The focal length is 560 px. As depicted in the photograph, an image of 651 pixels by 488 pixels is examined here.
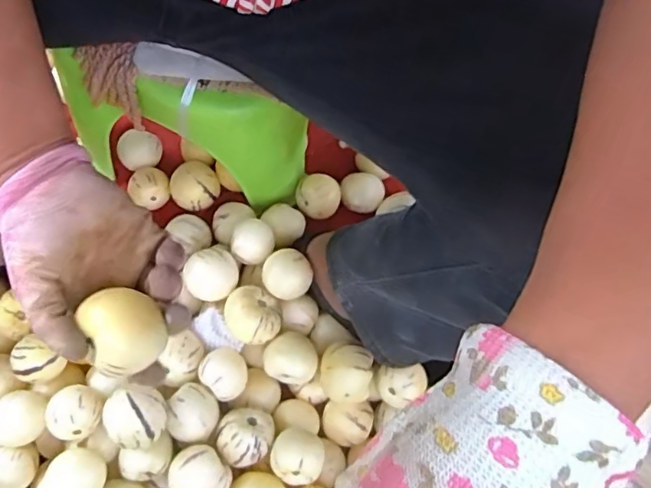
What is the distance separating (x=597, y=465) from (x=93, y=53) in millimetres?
471

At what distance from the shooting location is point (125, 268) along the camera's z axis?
0.37 m

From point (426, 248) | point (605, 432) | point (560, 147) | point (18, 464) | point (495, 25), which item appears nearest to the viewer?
point (605, 432)

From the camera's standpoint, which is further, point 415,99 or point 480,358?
point 415,99

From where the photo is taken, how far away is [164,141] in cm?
65.1

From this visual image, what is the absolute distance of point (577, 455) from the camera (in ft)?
0.48

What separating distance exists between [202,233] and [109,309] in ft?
0.95

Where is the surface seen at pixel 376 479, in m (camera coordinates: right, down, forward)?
(0.013, 0.061, 0.150)

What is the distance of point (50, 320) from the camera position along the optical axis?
1.061 feet

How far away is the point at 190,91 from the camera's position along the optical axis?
1.575 feet

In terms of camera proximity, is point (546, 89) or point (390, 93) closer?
point (546, 89)

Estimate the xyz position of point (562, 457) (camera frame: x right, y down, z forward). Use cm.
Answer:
(5.8, 5.3, 14.6)

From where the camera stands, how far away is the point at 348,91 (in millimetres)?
348

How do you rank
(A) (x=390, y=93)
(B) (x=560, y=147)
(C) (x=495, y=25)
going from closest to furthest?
(B) (x=560, y=147), (C) (x=495, y=25), (A) (x=390, y=93)

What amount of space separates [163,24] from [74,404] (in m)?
0.32

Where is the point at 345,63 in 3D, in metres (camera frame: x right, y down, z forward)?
(0.012, -0.113, 0.348)

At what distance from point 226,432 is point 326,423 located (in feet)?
0.36

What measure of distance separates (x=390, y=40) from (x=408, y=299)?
180 mm

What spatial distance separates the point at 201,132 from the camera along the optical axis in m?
0.52

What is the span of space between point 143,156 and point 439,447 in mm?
564

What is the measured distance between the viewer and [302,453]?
0.51m

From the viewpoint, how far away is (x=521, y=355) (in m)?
0.15

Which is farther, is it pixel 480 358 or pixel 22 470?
pixel 22 470
